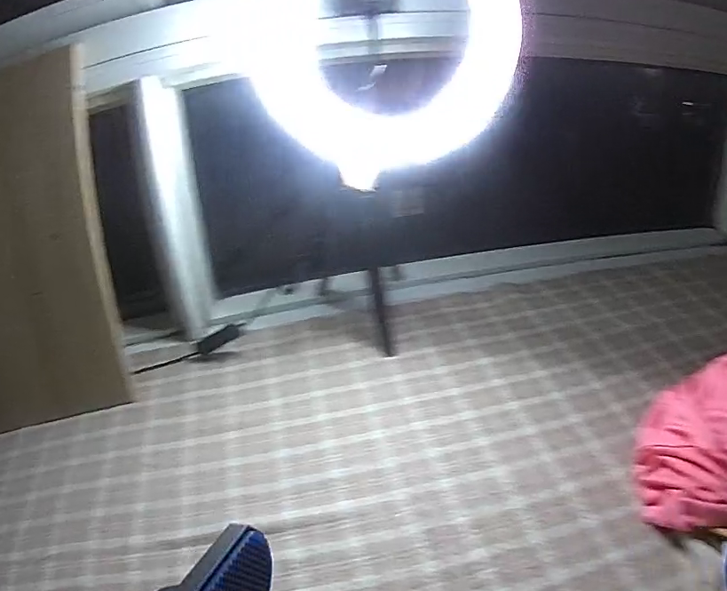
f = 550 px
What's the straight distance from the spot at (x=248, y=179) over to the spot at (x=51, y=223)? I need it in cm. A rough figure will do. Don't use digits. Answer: twenty-five centimetres
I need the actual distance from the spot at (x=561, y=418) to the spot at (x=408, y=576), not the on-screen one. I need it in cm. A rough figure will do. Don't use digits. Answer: twenty-two centimetres
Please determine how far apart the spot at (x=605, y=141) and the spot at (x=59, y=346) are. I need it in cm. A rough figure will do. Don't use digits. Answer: seventy-six centimetres
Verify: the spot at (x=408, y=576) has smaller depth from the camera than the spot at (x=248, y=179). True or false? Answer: true
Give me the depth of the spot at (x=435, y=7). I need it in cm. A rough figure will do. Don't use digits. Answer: fifty-two centimetres
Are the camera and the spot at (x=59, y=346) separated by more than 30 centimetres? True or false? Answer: true
